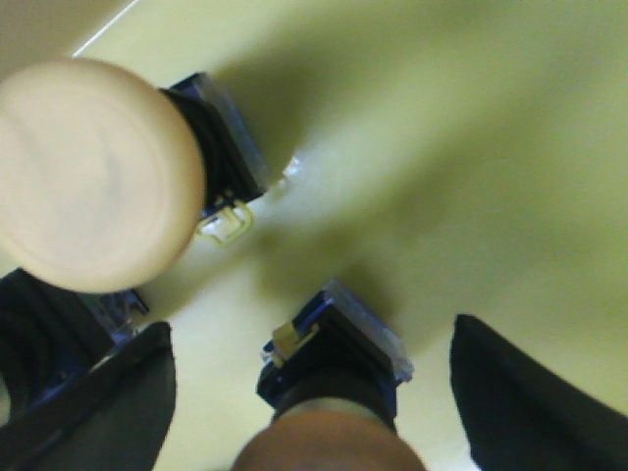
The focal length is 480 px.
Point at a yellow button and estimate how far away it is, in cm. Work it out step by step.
Position in the image: (103, 172)
Opposite edges: (103, 63), (103, 291)
Size in the image = 291 - 63 = 228 px
Real size ≈ 3.7 cm
Distance from the camera = focal length × real size / size in the image = 480 × 3.7 / 228 = 7.8 cm
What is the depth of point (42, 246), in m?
0.08
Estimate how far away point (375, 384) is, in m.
0.12
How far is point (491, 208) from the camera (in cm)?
15.0
